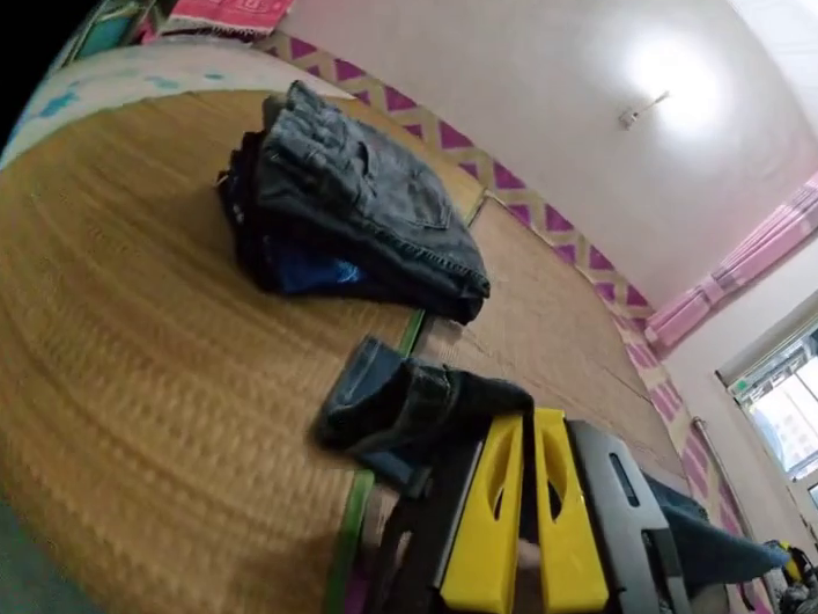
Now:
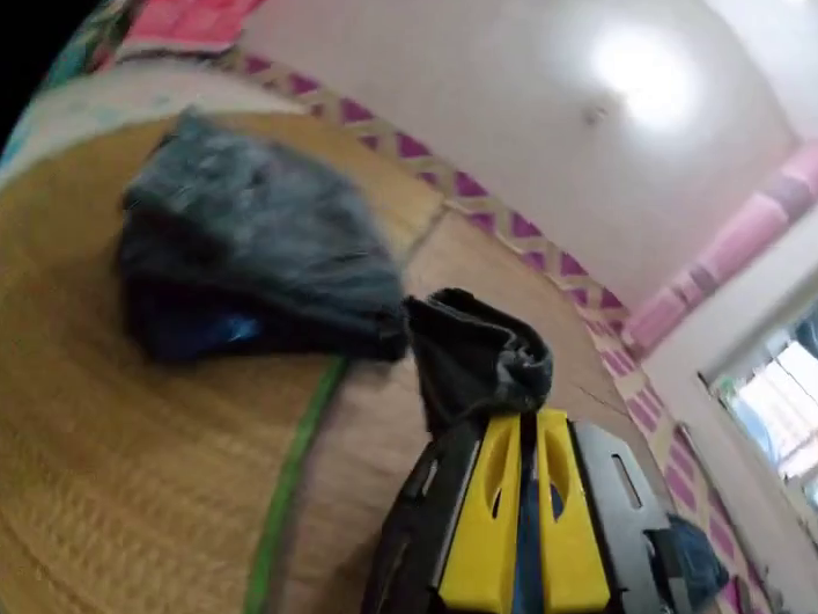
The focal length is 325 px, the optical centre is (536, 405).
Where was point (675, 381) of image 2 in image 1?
[693, 378]
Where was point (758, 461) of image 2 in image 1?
[768, 458]
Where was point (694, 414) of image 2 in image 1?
[710, 410]
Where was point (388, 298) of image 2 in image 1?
[472, 266]
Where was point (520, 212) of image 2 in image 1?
[554, 206]
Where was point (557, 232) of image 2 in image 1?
[589, 227]
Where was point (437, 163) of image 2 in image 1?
[478, 155]
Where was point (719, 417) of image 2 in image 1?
[733, 415]
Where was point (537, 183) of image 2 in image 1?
[572, 180]
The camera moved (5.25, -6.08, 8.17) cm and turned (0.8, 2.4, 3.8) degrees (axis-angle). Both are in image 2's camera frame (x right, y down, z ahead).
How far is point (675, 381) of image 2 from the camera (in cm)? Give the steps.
In image 1: (693, 378)
Lens distortion: too large to triangulate
Estimated depth ≈ 192.2 cm
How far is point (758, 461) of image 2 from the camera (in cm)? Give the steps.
In image 1: (768, 458)
Lens distortion: too large to triangulate
Estimated depth ≈ 137.8 cm
